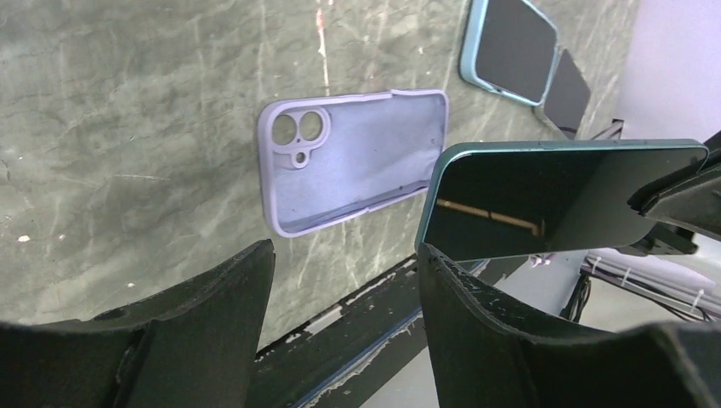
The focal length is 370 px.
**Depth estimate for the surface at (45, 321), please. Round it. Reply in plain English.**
About 6 in from the camera.

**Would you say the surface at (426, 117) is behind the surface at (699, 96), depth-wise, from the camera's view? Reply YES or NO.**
NO

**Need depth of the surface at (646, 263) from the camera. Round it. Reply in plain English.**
I'd estimate 28 in.

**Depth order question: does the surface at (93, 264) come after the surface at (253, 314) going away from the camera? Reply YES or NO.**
YES

